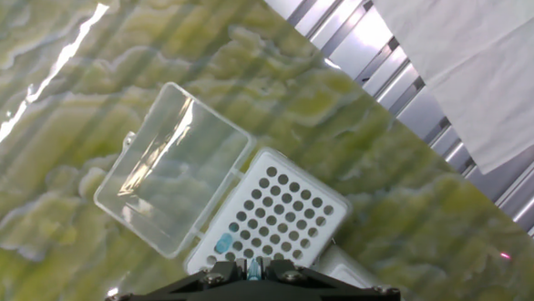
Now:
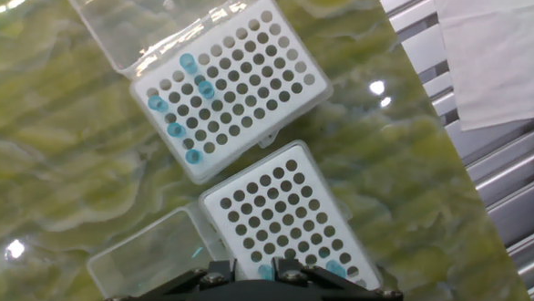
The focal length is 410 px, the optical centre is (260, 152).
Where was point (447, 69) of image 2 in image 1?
[449, 124]
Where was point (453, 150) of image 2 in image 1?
[481, 195]
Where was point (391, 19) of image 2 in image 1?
[379, 100]
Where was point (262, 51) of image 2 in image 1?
[280, 201]
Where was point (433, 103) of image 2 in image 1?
[446, 160]
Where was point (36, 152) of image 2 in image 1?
out of view
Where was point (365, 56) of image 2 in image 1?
[369, 142]
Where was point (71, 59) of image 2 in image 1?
[125, 242]
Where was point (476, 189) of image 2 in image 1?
[514, 221]
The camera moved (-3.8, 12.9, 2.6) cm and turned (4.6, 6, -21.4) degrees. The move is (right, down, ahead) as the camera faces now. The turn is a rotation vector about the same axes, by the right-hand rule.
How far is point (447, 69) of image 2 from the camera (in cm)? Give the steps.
Match in image 1: (449, 124)
Lens distortion: small
Without the rotation = (449, 124) rotated by (-4.6, -6, 21.4) degrees = (392, 217)
Shift in y = 217 - 69 = 148 px
Pixels from centre = 217 - 152 = 65 px
Depth = (focal length · move down - pixels from centre · move ahead) / shift = (410 · 12.9 - 65 · 2.6) / 148 = (5289 - 169) / 148 = 5120 / 148 = 34.6 cm
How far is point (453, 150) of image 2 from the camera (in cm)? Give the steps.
Match in image 1: (481, 195)
Lens distortion: small
Without the rotation = (481, 195) rotated by (-4.6, -6, 21.4) degrees = (397, 293)
Shift in y = 293 - 150 = 143 px
Pixels from centre = 293 - 152 = 141 px
Depth = (focal length · move down - pixels from centre · move ahead) / shift = (410 · 12.9 - 141 · 2.6) / 143 = (5289 - 366.6) / 143 = 4922.4 / 143 = 34.4 cm
